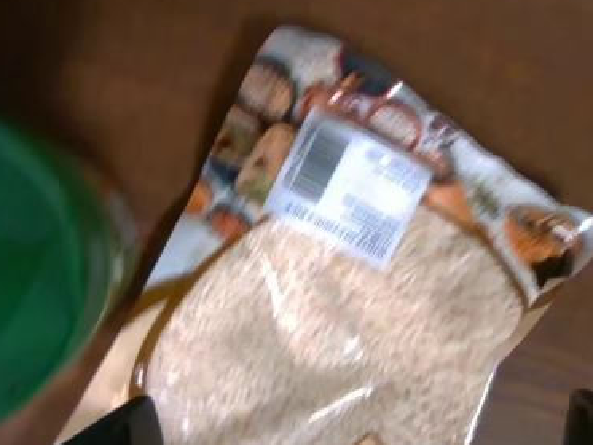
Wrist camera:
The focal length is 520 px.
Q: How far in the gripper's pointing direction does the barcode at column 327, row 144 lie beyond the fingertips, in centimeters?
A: 10.5 centimeters
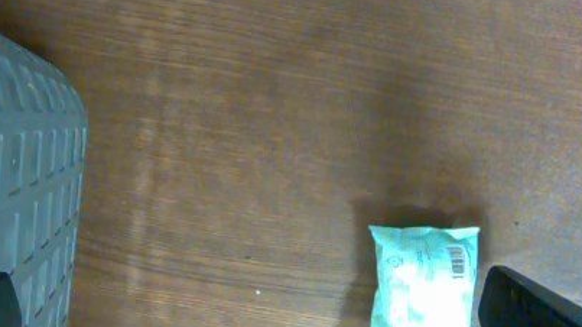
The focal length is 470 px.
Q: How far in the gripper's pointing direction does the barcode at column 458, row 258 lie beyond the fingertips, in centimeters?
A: 19.2 centimeters
